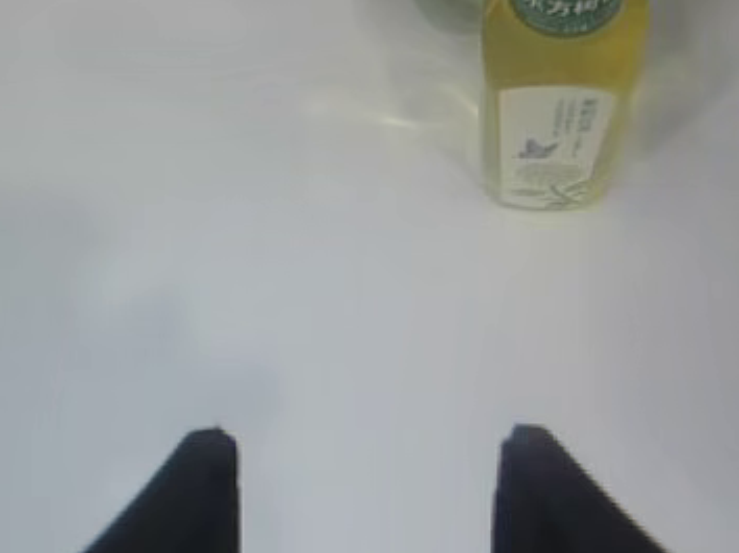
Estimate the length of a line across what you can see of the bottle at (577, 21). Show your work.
True size ≈ 5.8 cm
Opposite edges: (485, 20), (646, 23)
Size in the image = √((646 − 485)² + (23 − 20)²) = 161 px
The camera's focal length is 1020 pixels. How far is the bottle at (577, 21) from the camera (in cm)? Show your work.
Depth = focal length × true size / size in the image = 1020 × 5.8 / 161 = 36.7 cm
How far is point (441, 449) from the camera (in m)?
0.460
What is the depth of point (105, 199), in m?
0.527
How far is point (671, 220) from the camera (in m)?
0.485
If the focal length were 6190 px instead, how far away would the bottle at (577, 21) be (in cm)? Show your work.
Depth = focal length × true size / size in the image = 6190 × 5.8 / 161 = 223.0 cm
